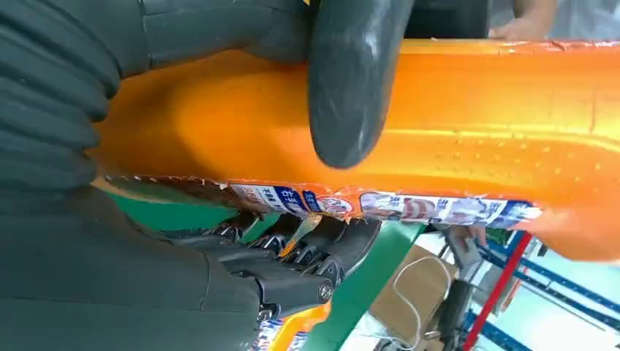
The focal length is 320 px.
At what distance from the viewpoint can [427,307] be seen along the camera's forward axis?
73.8 cm

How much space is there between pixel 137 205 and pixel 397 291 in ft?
2.21

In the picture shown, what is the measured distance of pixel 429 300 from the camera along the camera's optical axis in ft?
2.44

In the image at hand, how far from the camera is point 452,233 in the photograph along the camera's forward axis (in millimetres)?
878

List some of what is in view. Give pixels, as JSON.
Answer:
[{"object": "orange bottle", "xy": [476, 131]}]

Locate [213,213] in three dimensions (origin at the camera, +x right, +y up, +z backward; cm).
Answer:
(-10.0, -3.7, -32.4)

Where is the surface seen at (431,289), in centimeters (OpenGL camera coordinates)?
(29.2, -27.0, -75.7)

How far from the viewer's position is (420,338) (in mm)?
723

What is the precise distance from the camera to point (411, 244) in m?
0.79

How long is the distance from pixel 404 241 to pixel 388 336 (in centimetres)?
22.5

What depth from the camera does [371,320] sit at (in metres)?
0.77

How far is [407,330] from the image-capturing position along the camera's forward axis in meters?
0.72

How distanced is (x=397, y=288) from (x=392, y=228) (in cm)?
20.3

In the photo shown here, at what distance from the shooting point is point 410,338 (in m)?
0.71
